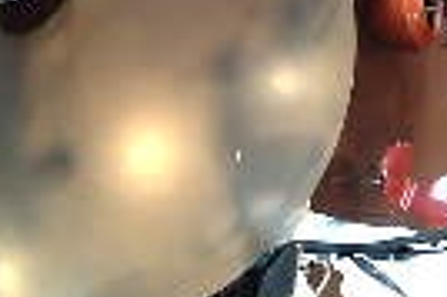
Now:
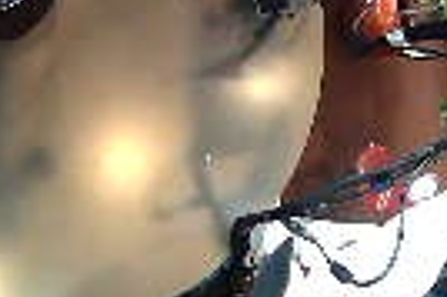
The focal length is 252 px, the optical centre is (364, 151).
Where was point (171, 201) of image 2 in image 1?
[198, 202]
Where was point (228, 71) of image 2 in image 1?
[258, 68]
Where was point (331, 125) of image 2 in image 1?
[357, 124]
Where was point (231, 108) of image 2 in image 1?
[260, 107]
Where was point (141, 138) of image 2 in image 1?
[167, 136]
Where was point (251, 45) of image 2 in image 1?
[284, 38]
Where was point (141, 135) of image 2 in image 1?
[168, 132]
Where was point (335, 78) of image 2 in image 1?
[360, 75]
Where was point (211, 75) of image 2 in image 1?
[240, 71]
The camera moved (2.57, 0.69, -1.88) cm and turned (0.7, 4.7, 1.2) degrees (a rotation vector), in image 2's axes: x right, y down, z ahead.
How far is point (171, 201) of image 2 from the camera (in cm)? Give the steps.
Same point in image 1: (198, 202)
Lens distortion: too large to triangulate
Estimated depth ≈ 30.0 cm
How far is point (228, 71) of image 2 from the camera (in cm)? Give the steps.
Same point in image 1: (258, 68)
Lens distortion: too large to triangulate
Estimated depth ≈ 37.8 cm
